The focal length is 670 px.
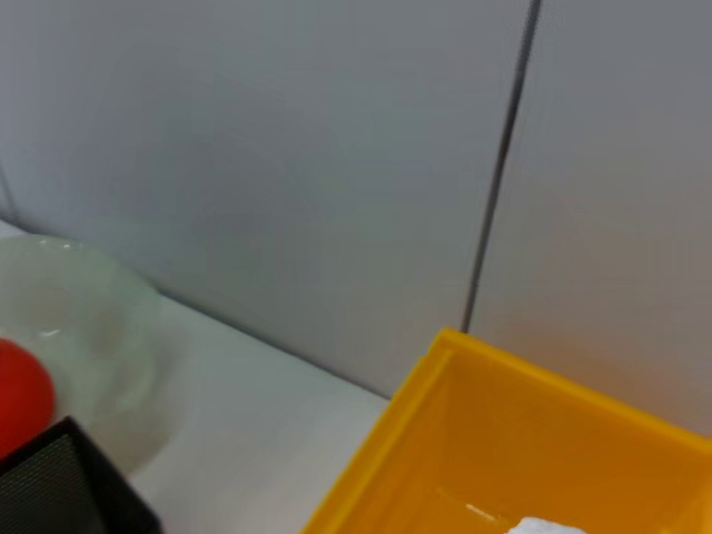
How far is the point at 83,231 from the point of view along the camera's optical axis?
0.52m

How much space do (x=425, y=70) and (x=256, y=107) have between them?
10.5cm

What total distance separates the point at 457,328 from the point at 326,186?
109 mm

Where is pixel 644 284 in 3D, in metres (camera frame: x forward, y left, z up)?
(0.307, -0.127, -0.007)

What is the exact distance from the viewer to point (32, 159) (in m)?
0.50

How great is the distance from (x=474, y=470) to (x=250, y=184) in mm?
208

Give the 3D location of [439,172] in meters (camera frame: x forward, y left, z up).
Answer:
(0.328, -0.037, 0.047)

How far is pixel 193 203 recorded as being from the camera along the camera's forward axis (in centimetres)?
43.6

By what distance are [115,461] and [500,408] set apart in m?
0.23

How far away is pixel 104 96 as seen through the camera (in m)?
0.42

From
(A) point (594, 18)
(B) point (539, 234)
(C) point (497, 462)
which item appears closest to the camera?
(A) point (594, 18)

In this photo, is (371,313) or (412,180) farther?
(371,313)

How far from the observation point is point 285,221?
15.85 inches

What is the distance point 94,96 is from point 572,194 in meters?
0.30

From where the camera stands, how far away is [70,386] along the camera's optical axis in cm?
43.2

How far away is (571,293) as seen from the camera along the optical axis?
329mm

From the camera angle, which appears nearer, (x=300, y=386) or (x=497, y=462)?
(x=497, y=462)

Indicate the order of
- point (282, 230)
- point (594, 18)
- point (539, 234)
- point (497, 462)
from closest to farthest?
point (594, 18) → point (539, 234) → point (497, 462) → point (282, 230)

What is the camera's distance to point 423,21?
28.9cm

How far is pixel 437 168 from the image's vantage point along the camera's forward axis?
1.073ft

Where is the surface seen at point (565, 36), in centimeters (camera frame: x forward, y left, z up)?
(26.4, -7.9, 9.0)

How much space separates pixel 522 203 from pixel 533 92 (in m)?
0.05

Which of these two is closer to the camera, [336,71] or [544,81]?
[544,81]
